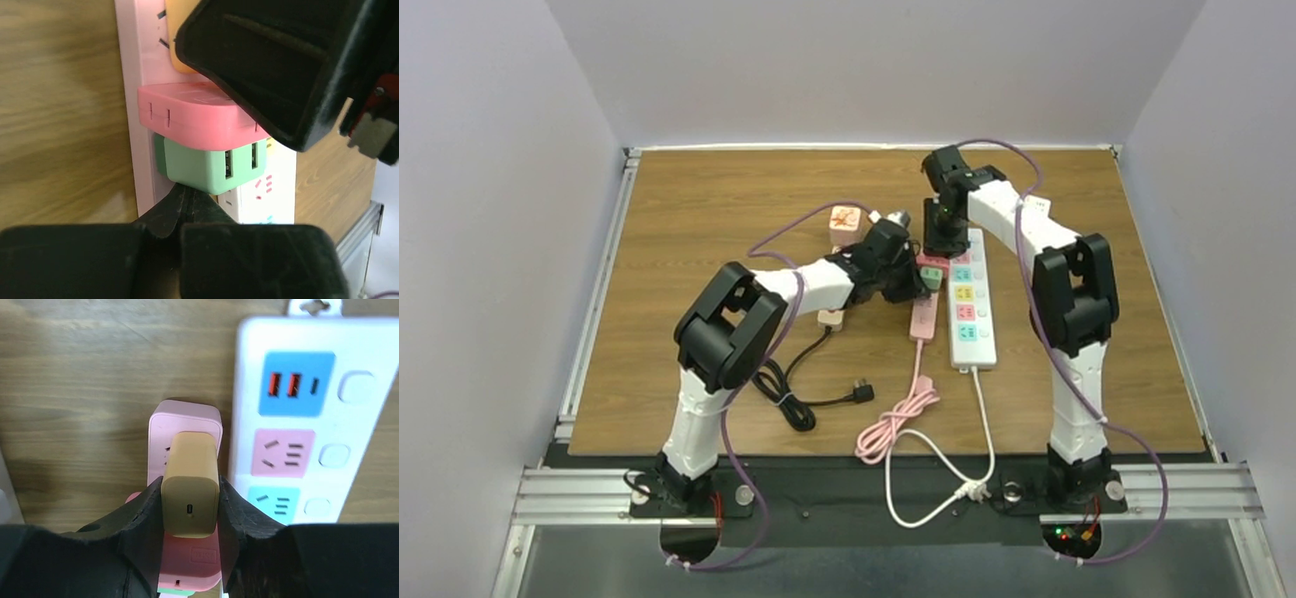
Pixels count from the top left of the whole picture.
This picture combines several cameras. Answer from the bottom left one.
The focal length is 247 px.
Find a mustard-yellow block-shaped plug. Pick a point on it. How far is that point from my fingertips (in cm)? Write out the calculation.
Where the fingertips would meet: pixel (192, 482), depth ≈ 14.9 cm
Mustard-yellow block-shaped plug: pixel (190, 498), depth ≈ 11.6 cm
Ahead = object depth − fingertip depth = 11.6 − 14.9 = -3.3 cm
Right of the fingertips ≈ 0.0 cm
Down from the fingertips ≈ 0.3 cm
Distance = √(ahead² + right² + down²) = √((-3.3)² + 0.0² + 0.3²) = 3.3 cm
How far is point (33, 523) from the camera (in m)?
0.241
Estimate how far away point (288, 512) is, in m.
0.165
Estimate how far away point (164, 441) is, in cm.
14.7
